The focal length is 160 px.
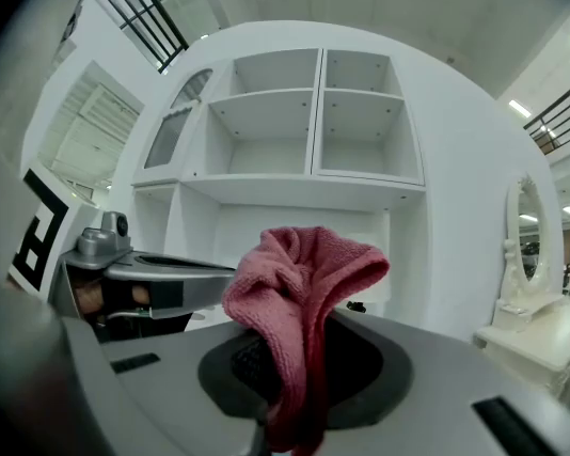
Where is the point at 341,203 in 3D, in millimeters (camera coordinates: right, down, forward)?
(189, -85, 519)

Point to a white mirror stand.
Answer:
(520, 273)

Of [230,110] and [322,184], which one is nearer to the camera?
[322,184]

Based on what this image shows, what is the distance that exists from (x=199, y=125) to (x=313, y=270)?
2.139 feet

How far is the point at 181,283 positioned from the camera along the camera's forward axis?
101 millimetres

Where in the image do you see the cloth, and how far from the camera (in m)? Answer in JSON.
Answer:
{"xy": [301, 284], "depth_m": 0.096}

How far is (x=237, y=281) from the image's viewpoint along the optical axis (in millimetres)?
81

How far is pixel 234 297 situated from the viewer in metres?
0.077

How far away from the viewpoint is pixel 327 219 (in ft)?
1.992

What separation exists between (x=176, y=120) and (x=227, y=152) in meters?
0.258

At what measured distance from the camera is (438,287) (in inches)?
17.15

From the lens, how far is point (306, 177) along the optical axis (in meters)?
0.377

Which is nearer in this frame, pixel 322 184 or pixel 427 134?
pixel 322 184

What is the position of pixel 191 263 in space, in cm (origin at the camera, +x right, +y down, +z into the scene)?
(-9.3, 3.4, 14.9)

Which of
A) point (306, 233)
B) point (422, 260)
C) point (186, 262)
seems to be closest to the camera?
point (306, 233)

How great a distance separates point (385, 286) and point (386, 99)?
575 mm

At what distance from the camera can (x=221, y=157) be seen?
0.660m

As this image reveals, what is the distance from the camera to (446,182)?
47.9 cm

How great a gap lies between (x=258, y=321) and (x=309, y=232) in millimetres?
73
